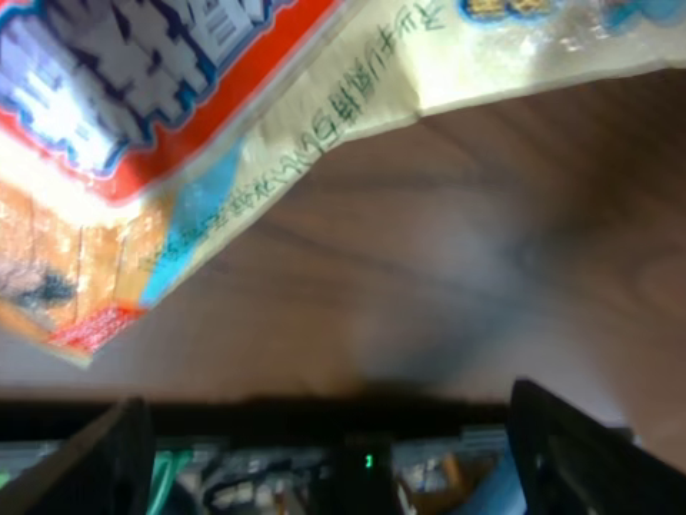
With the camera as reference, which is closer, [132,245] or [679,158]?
[132,245]

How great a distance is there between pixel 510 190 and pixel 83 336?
0.543ft

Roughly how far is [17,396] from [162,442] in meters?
0.088

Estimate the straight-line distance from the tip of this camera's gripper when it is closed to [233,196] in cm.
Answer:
5.3

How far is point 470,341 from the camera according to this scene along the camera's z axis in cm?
30.1

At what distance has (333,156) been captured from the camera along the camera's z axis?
155 millimetres

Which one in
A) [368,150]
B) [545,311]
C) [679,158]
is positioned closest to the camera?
[368,150]

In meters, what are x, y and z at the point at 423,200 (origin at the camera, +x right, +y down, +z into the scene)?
(0.032, -0.022, 0.185)

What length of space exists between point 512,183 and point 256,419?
22.2 centimetres

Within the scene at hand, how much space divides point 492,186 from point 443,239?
0.105 ft

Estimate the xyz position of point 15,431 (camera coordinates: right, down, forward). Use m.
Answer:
(-0.165, 0.087, 0.222)

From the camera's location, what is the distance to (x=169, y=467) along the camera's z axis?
0.282m

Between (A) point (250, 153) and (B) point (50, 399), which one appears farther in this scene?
(B) point (50, 399)

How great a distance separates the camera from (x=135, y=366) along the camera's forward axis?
220 mm

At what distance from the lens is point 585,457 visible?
71 mm

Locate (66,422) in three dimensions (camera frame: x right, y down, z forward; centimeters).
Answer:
(-14.7, 8.7, 23.6)

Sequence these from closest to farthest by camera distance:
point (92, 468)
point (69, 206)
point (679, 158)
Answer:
point (92, 468) < point (69, 206) < point (679, 158)

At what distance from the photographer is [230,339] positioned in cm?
22.4

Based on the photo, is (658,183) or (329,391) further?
(329,391)

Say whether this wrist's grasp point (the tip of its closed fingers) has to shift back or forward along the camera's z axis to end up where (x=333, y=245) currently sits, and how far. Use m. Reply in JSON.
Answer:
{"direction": "forward", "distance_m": 0.095}

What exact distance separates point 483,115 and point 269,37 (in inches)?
3.79

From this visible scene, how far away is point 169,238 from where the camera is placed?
0.351ft

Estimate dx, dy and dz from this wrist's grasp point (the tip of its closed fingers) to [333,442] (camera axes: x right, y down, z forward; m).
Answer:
(-0.001, 0.088, 0.213)

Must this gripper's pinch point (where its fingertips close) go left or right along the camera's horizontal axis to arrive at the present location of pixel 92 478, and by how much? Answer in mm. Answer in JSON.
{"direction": "left", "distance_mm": 34}

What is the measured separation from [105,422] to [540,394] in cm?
7.7

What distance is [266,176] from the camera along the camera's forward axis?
0.341 ft

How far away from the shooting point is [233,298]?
0.654ft
